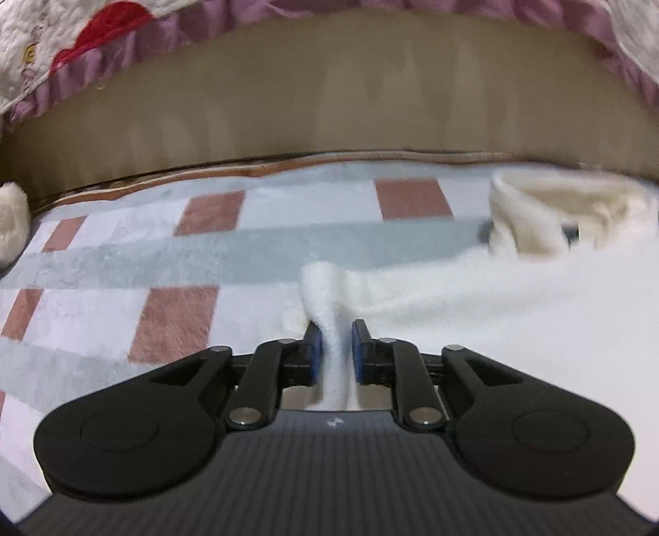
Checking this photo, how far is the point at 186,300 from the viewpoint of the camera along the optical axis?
23.7cm

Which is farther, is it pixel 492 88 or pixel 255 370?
pixel 492 88

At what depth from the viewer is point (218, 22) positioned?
0.715ft

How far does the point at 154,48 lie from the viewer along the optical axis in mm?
225

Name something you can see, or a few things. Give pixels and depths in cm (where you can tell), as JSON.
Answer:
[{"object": "patterned pillow", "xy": [62, 50]}, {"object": "cream garment", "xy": [474, 313], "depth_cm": 17.6}, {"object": "checked blanket", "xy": [177, 318], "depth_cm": 22.5}, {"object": "beige headboard", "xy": [330, 103], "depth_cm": 30.2}]

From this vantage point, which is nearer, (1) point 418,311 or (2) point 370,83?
(1) point 418,311

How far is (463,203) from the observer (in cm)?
30.3

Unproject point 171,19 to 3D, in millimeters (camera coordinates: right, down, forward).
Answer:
(-167, -246, 207)

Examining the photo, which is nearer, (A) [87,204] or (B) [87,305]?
(B) [87,305]

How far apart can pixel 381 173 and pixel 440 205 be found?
8.2 cm

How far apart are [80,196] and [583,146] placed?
2.515ft

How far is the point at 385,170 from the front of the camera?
34.8 centimetres

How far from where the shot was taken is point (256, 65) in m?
0.264

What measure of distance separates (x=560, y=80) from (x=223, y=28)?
388 millimetres

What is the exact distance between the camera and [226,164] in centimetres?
35.1

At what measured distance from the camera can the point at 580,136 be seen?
0.298 meters

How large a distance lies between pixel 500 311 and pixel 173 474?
0.191m

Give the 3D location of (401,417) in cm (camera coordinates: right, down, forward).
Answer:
(1.5, 3.6, 6.3)
